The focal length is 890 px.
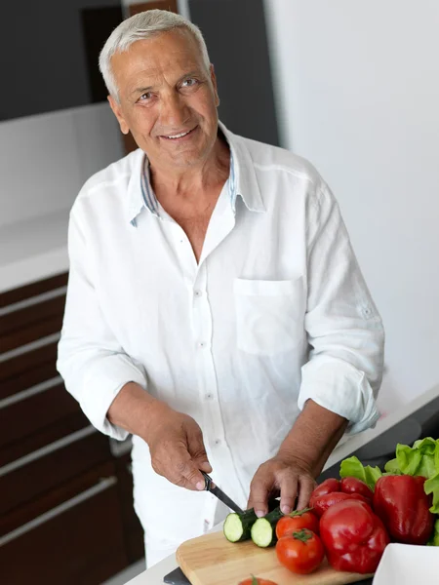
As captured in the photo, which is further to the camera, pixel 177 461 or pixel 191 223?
pixel 191 223

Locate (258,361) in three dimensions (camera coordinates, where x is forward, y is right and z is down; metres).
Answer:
(1.59, 0.07, 0.12)

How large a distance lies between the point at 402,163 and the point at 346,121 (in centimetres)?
26

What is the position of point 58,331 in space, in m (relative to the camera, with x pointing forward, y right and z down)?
(2.58, -0.47, 0.11)

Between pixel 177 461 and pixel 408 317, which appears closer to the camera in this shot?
pixel 177 461

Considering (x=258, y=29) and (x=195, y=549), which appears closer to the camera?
(x=195, y=549)

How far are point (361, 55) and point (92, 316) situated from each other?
1826 millimetres

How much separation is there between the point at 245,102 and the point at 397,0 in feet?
2.03

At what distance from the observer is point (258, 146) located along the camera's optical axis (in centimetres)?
165

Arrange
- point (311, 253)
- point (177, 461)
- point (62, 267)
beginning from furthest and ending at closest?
point (62, 267) > point (311, 253) > point (177, 461)

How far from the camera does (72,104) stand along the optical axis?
9.58ft

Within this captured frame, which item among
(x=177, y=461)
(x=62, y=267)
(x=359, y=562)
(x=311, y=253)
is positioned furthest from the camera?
(x=62, y=267)

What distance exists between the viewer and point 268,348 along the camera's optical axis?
157cm

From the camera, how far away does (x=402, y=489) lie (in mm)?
1056

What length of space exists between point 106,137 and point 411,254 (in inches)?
46.5

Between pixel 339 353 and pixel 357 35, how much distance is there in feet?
6.15

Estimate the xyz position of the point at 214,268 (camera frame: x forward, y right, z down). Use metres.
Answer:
(1.56, -0.01, -0.04)

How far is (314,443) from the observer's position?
141 cm

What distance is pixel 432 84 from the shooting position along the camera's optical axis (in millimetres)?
2926

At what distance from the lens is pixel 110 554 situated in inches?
108

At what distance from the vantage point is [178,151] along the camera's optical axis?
4.88ft

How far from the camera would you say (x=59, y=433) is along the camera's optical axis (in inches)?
103

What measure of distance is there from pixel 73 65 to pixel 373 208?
3.76 ft
